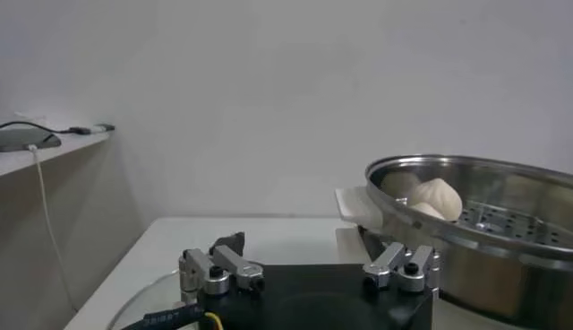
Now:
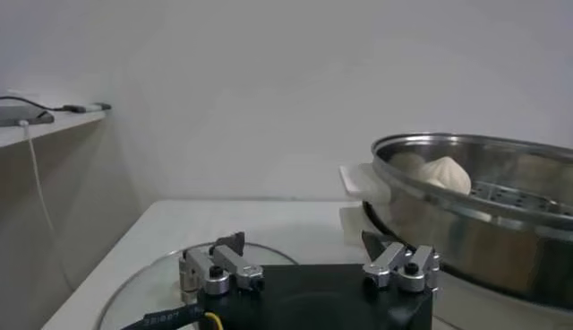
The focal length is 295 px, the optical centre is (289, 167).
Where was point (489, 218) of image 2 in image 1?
[475, 245]
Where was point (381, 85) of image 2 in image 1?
[377, 105]
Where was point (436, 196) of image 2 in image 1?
[424, 223]
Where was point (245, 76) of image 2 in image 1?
[245, 97]
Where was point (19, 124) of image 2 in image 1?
[28, 148]
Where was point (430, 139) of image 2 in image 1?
[422, 160]
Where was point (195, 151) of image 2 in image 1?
[196, 169]
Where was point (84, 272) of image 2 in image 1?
[86, 288]
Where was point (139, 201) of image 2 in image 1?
[141, 218]
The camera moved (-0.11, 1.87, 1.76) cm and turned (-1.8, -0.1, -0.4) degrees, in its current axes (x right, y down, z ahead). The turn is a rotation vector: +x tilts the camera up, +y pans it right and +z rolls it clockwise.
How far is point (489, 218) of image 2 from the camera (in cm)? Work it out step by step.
Match in image 1: (475, 245)
Lens distortion: small
Without the rotation = (475, 245) rotated by (1.8, 0.1, 0.4) degrees = (474, 237)
Shift in y = 237 − 218 = 19 px
Pixels from centre = 237 − 167 = 70 px
Depth = (focal length × move down − pixels from centre × move ahead) ÷ shift = (295 × 1.87 − 70 × 1.76) ÷ 19 = (551.65 − 123.2) ÷ 19 = 428.45 ÷ 19 = 22.6 cm
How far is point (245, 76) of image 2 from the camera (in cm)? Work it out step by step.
Match in image 1: (245, 97)
Lens distortion: small
Without the rotation = (245, 97) rotated by (1.8, 0.1, 0.4) degrees = (246, 87)
Shift in y = 87 − 76 = 11 px
Pixels from centre = 87 − 167 = -80 px
Depth = (focal length × move down − pixels from centre × move ahead) ÷ shift = (295 × 1.87 − (-80) × 1.76) ÷ 11 = (551.65 − (-140.8)) ÷ 11 = 692.45 ÷ 11 = 63.0 cm
